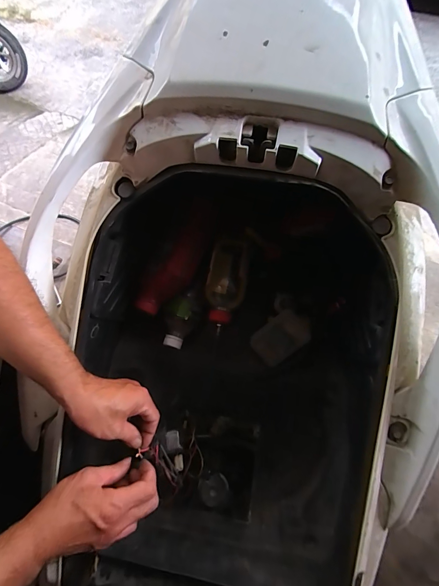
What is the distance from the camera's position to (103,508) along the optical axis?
0.338m

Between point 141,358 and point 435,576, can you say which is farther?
point 435,576

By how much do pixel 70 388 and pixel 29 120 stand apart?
2487 millimetres

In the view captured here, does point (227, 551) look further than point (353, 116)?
Yes

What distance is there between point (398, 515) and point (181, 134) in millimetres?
554

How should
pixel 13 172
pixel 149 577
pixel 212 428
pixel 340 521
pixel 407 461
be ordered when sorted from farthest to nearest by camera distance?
pixel 13 172
pixel 212 428
pixel 340 521
pixel 149 577
pixel 407 461

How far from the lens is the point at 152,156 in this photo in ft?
1.201

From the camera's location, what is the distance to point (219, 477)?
2.094 feet

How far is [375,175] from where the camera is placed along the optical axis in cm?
33.0

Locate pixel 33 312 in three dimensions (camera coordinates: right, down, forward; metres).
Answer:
(-0.203, 0.021, 0.333)

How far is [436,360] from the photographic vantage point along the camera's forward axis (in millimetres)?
364

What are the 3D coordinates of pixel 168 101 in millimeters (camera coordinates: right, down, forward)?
(-57, -216, 332)

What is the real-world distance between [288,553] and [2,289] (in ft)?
1.865

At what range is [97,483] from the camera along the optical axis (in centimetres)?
36.5

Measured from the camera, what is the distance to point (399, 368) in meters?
0.398

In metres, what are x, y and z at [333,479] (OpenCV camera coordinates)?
(0.198, 0.322, 0.529)

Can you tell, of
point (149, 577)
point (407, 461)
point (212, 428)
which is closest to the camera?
point (407, 461)

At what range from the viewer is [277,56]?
317mm

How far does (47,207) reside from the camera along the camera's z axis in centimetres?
37.2

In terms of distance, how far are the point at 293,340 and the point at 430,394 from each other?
0.712ft

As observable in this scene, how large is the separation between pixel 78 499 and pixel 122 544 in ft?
0.565

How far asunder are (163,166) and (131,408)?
30.9 centimetres

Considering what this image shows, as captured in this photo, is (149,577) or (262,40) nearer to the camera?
(262,40)
